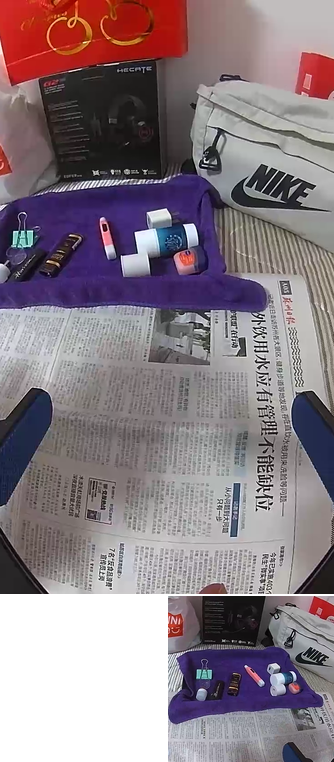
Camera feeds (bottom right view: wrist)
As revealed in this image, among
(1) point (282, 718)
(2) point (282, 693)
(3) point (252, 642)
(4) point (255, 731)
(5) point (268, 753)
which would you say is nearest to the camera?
(5) point (268, 753)

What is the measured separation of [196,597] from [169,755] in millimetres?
500

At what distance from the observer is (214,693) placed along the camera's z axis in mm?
317

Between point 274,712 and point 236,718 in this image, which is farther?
point 274,712

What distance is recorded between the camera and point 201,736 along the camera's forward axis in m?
0.246

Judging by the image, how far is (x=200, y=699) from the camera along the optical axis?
11.77 inches

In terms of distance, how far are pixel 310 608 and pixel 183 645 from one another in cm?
57.2

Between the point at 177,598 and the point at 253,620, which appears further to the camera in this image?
the point at 253,620

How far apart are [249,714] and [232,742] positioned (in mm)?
79

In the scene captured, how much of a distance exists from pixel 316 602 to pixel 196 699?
2.029 ft

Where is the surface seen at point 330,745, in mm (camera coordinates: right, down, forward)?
(210, 152, 280)

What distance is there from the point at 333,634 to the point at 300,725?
1.198ft

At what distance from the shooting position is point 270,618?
57.2 centimetres

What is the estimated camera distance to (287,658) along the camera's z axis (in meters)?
0.471

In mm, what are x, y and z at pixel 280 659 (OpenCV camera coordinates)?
(106, -71, 480)

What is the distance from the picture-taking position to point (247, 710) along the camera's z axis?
0.310m

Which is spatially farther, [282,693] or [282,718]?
[282,693]

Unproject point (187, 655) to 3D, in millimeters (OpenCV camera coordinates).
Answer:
(-186, -77, 385)

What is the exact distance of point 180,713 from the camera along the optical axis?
250 millimetres

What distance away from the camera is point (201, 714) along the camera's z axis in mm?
274

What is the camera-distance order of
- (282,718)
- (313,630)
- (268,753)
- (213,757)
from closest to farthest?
(213,757)
(268,753)
(282,718)
(313,630)

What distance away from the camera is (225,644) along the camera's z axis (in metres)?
0.532

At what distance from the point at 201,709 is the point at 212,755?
3.84 inches
